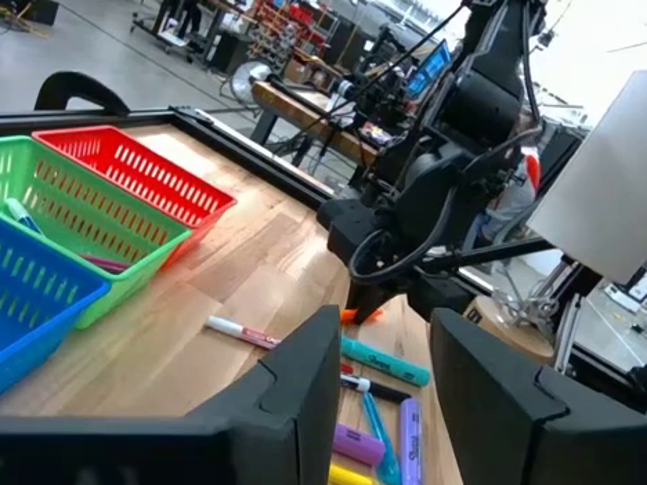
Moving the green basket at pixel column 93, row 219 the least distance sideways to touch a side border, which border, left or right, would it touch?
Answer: Left.
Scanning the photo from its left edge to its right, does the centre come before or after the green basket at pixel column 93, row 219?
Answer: After.
